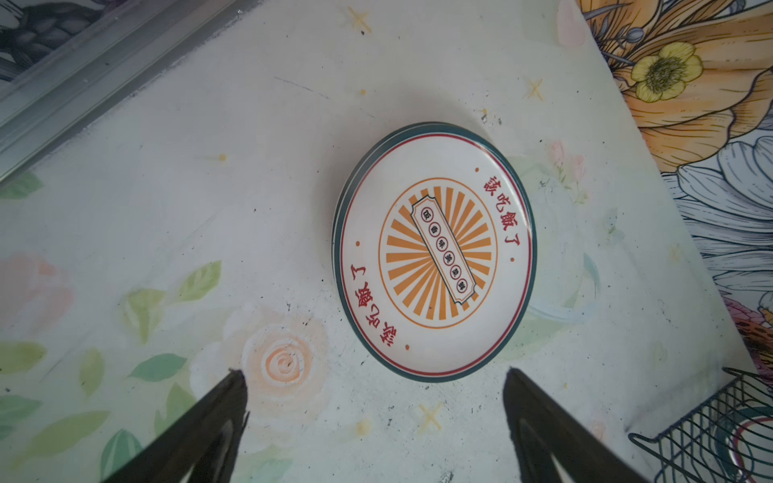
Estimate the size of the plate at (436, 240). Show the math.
Physical span ≈ 18.0 cm
Edges: (417, 124), (451, 379)
Apparent span = √((451 − 417)² + (379 − 124)²) = 257 px
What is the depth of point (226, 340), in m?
0.184
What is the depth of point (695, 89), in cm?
30.3
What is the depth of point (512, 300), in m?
0.237
